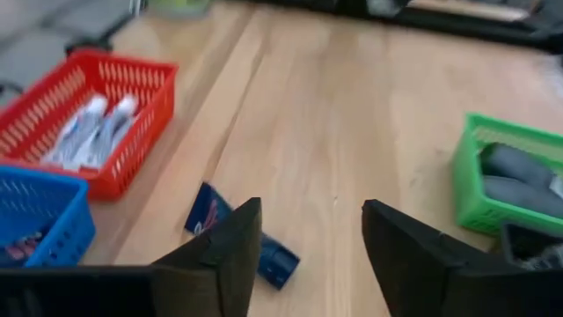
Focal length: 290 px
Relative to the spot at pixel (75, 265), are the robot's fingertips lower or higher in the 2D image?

higher

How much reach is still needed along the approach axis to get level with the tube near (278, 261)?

0.071 meters

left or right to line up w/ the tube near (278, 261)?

left

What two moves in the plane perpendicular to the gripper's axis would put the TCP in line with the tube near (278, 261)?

left 0.013 meters, then down 0.085 meters

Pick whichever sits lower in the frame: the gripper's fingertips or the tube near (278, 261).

the tube near (278, 261)

